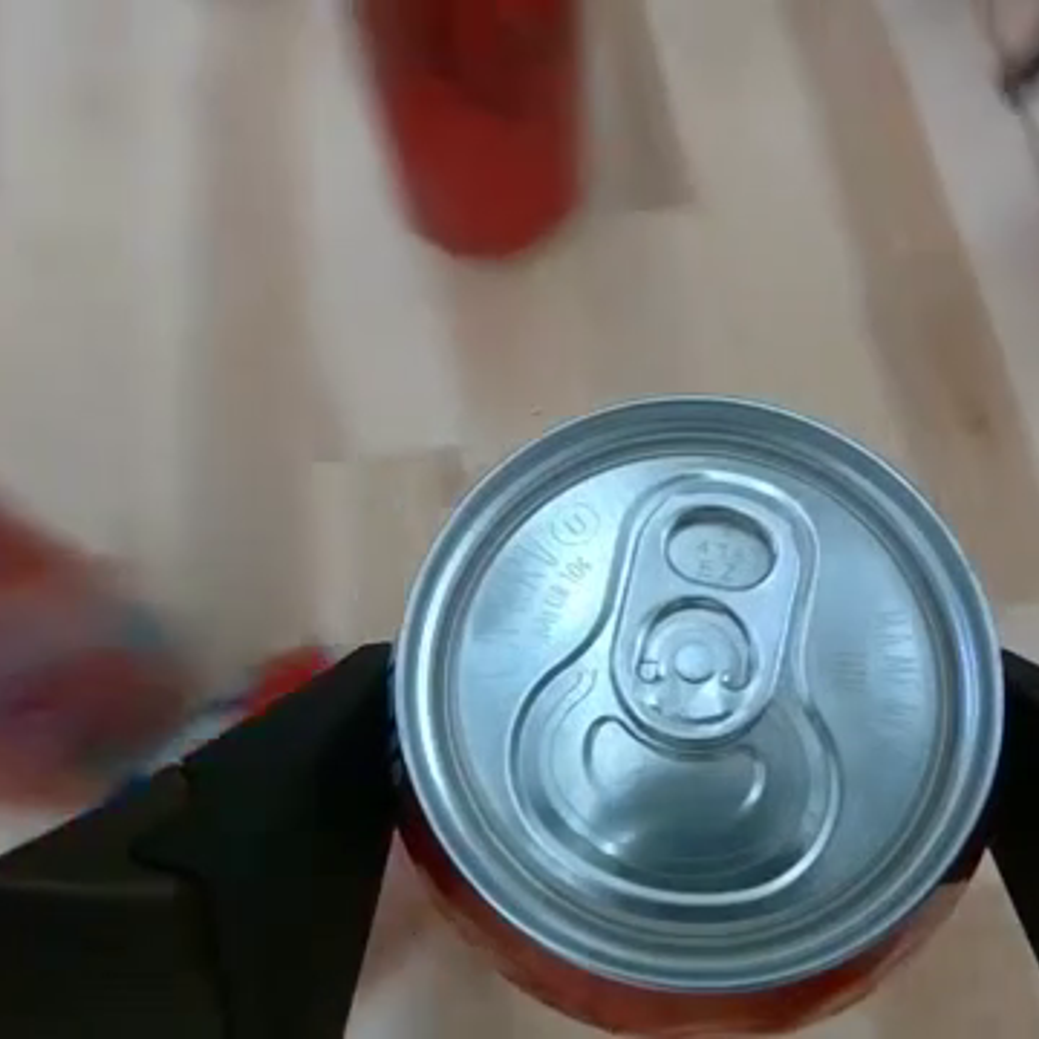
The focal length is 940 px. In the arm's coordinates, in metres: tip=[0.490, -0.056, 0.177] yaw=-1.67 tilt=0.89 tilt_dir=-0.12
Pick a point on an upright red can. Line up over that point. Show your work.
Upright red can: at (696, 694)
Where the gripper would land: (683, 691)
Gap right in the image ~ 0.000 m
Gap up in the image ~ -0.008 m
Image right, in the arm's axes = (cos(yaw), sin(yaw)) = (cos(-1.67), sin(-1.67)) = (-0.099, -0.995)
Image up, in the arm's axes = (-sin(yaw), cos(yaw)) = (0.995, -0.099)
Move = gap right * image right + gap up * image up = 0.000 * (-0.099, -0.995) + (-0.008) * (0.995, -0.099) = (-0.008, 0.001) m
New position = tip + move = (0.490, -0.056) + (-0.008, 0.001) = (0.482, -0.055) m
Distance to move = sqrt((-0.008)**2 + 0.001**2) = 0.008 m
Lined up to begin with (within 0.02 m)? 0.008 < 0.02, so yes
